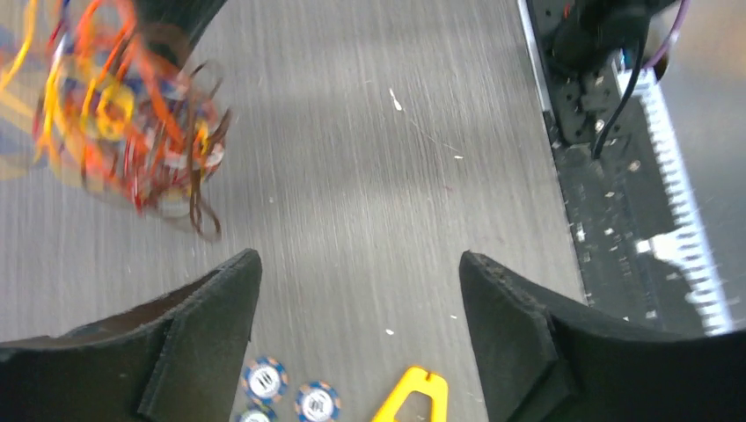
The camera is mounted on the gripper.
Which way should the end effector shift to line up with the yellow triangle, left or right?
right
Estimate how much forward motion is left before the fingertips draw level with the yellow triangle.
1.8 cm
